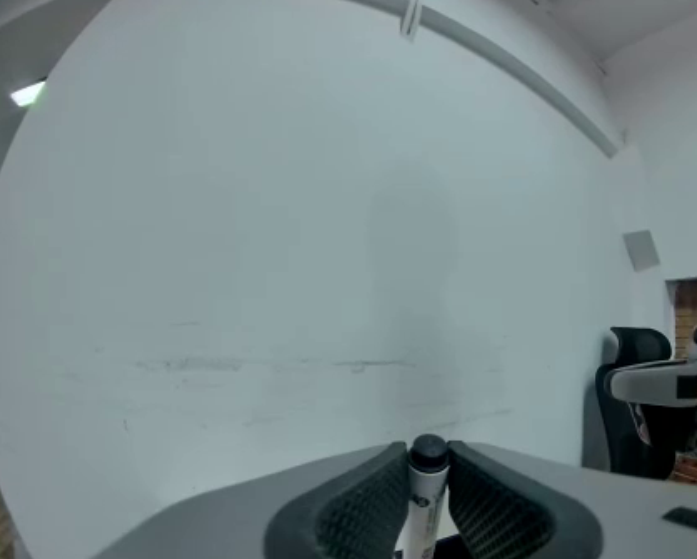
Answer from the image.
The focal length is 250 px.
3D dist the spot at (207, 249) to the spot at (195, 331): 139mm
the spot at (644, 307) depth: 719mm
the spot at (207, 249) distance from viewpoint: 447mm
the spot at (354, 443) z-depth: 427mm
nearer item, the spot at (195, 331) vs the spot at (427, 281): The spot at (195, 331)
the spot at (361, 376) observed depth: 455mm
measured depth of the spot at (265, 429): 408mm
